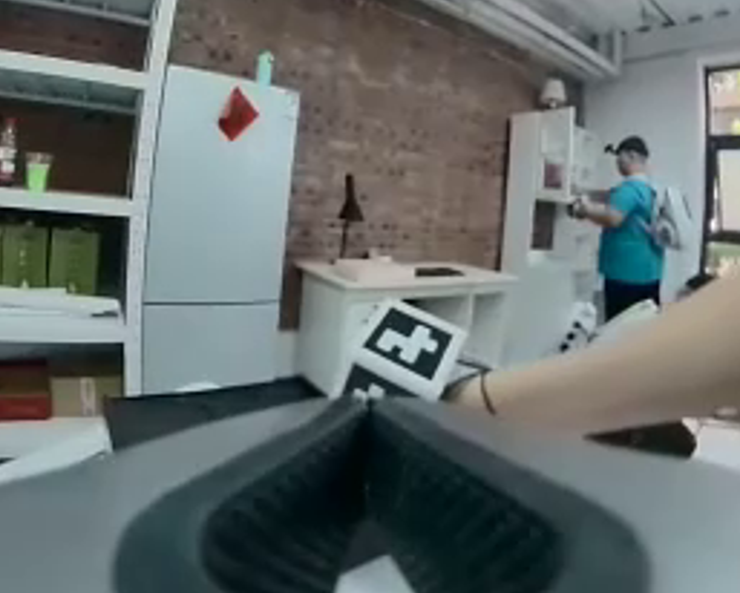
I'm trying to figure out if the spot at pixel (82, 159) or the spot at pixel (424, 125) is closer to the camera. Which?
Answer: the spot at pixel (82, 159)
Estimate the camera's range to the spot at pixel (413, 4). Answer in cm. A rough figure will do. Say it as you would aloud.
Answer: two hundred forty-two centimetres
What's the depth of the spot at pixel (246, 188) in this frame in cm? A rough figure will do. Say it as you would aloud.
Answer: one hundred fifty-three centimetres
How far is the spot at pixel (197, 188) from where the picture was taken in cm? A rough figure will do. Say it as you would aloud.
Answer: one hundred forty-three centimetres
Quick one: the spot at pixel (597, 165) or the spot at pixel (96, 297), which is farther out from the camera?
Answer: the spot at pixel (597, 165)
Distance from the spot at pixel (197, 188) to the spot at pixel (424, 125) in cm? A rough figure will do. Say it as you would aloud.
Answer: one hundred seventy-seven centimetres
